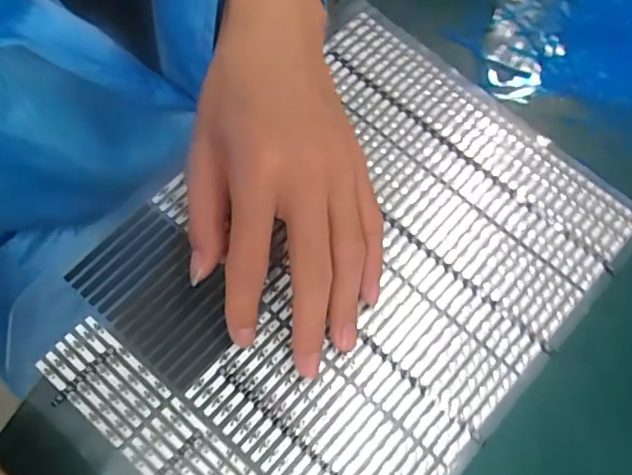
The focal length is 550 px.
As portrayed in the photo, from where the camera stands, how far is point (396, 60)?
36.7 centimetres

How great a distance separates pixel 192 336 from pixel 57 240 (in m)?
0.191

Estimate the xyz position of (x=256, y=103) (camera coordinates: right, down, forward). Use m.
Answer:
(-0.028, -0.060, 0.267)

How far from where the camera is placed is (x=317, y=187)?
0.875ft

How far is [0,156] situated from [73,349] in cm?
10.9

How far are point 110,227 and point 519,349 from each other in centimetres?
30.8

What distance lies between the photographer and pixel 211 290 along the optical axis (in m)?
0.296

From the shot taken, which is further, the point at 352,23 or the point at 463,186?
the point at 352,23

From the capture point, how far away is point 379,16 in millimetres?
378

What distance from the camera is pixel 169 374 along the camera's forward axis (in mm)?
276

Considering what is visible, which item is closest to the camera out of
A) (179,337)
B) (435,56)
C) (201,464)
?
(201,464)

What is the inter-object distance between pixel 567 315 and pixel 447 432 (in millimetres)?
94

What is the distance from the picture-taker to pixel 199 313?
29.1 cm

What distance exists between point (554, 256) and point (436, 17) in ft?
0.591

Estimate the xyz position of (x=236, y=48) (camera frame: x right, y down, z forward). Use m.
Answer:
(-0.039, -0.091, 0.287)

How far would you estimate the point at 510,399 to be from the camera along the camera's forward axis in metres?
0.278

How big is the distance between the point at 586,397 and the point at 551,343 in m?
0.255

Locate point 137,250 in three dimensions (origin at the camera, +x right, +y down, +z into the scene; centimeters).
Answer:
(-9.8, 0.8, 30.3)

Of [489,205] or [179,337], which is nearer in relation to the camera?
[179,337]

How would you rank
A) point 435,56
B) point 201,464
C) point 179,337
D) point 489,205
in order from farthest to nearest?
point 435,56 → point 489,205 → point 179,337 → point 201,464

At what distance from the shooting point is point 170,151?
1.191 feet

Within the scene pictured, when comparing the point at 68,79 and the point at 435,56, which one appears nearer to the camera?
the point at 68,79

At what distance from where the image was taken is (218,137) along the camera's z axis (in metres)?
0.272
